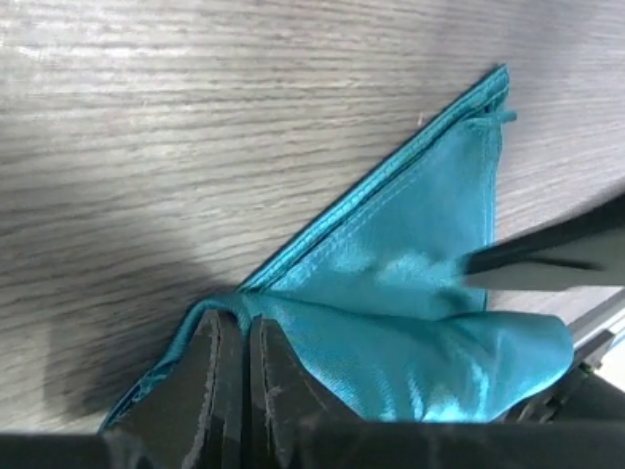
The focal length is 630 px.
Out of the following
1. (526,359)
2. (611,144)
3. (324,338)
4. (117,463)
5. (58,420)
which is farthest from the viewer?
(611,144)

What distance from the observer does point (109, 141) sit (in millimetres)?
109

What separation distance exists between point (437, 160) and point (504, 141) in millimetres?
47

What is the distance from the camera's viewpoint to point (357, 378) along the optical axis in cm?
17.2

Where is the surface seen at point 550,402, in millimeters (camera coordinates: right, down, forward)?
(195, 139, 528)

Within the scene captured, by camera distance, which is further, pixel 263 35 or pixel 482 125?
pixel 482 125

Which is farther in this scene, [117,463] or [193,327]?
[193,327]

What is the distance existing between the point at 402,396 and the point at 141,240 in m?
0.096

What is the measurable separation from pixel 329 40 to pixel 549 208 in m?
0.204

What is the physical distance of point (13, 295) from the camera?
0.357 feet

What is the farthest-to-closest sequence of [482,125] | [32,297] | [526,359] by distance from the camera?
[526,359], [482,125], [32,297]

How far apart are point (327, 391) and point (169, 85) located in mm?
61

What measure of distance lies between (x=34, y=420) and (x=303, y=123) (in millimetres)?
88

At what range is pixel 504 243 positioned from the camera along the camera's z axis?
0.682 feet

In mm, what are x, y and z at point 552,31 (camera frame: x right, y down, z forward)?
(79, -67, 215)

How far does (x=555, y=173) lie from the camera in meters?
0.288

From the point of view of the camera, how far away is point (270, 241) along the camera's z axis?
0.518ft

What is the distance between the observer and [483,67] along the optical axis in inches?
7.64

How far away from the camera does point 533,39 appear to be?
208 mm

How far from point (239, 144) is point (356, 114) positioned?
3.8 cm

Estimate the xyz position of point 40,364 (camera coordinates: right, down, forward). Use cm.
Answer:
(-5.5, 2.6, 12.1)

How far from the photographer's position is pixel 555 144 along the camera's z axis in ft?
0.885

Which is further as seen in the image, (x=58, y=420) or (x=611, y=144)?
(x=611, y=144)
